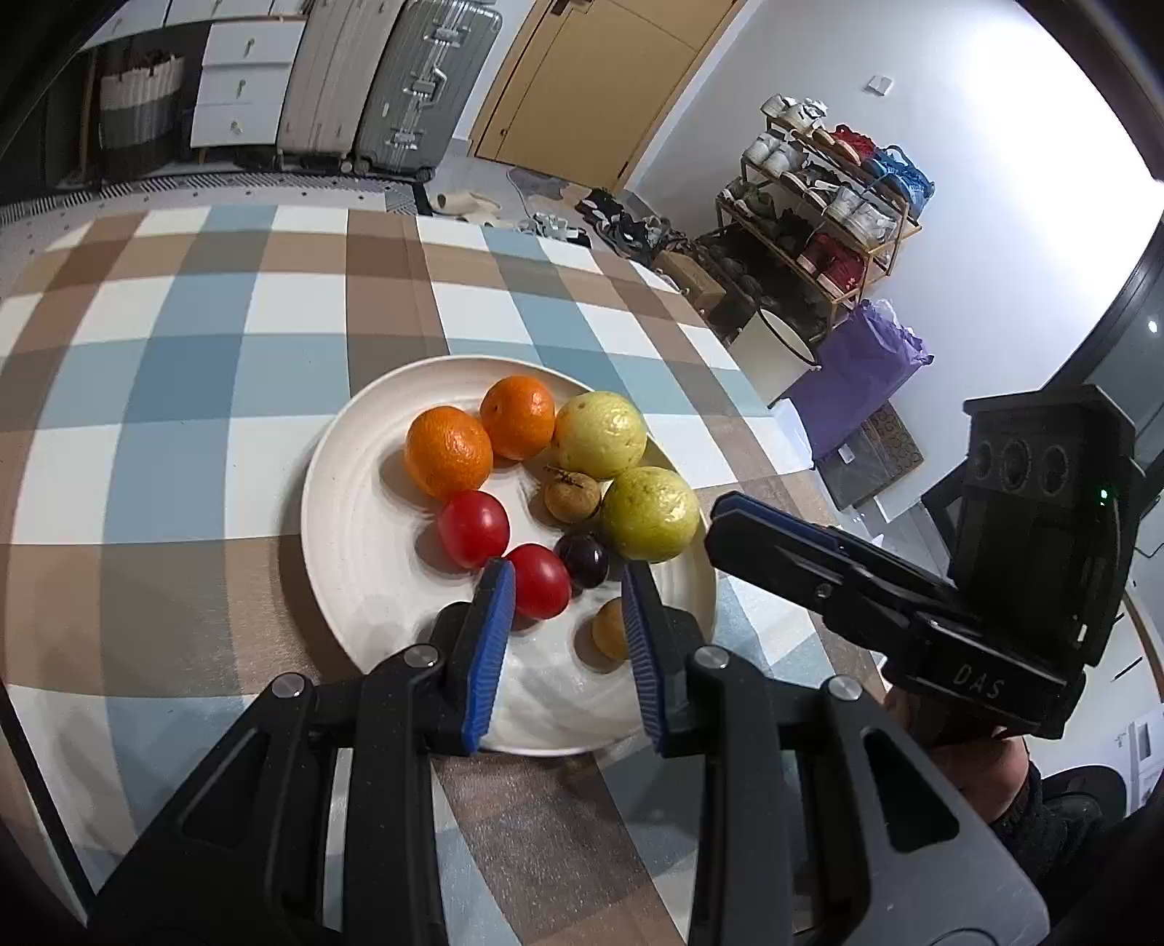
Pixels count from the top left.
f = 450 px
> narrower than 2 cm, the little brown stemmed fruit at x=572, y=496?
No
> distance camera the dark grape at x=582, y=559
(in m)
Approximately 0.24 m
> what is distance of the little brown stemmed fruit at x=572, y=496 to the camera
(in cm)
Approximately 27 cm
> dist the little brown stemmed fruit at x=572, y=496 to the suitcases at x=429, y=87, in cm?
Approximately 196 cm
